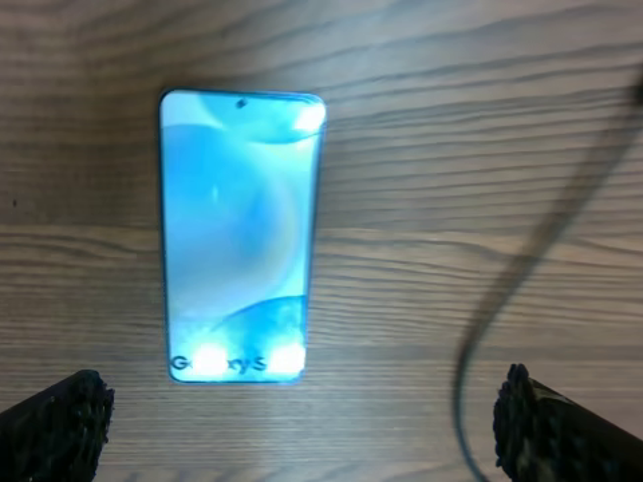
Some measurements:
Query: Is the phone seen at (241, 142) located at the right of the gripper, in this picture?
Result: No
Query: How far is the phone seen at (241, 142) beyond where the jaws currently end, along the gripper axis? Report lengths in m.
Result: ~0.131 m
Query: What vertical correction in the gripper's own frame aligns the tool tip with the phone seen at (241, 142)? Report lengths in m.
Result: 0.024 m up
